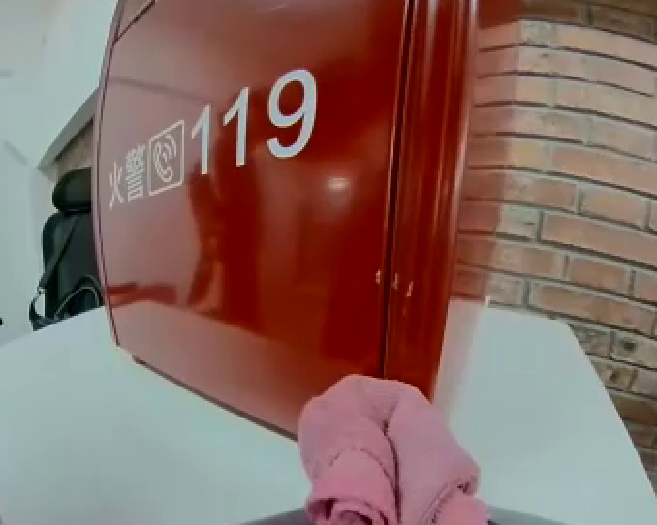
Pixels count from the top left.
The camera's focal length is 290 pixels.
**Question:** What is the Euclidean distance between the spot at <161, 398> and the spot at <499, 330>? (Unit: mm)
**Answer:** 417 millimetres

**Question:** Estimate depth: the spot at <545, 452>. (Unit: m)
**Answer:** 0.133 metres

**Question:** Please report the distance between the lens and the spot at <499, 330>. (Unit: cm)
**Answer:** 37.1 centimetres

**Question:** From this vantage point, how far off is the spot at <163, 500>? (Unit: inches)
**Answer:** 5.0 inches

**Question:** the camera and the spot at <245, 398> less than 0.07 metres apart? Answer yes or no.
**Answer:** no

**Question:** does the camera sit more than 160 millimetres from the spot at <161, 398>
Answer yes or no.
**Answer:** yes

